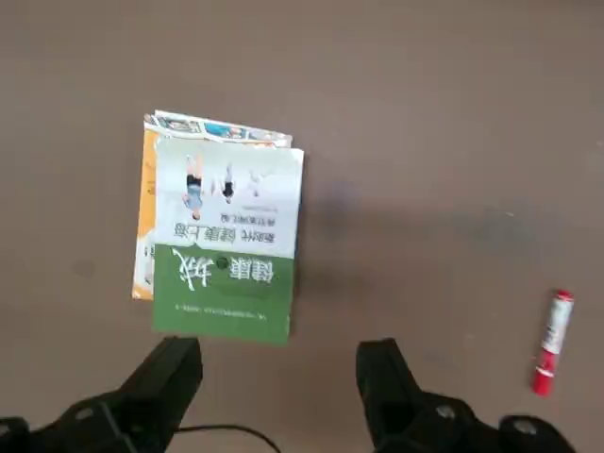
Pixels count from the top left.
Operator: Determine whether the green book located at x=227, y=197 is narrower than 0.095 meters. Answer yes or no.
Robot: no
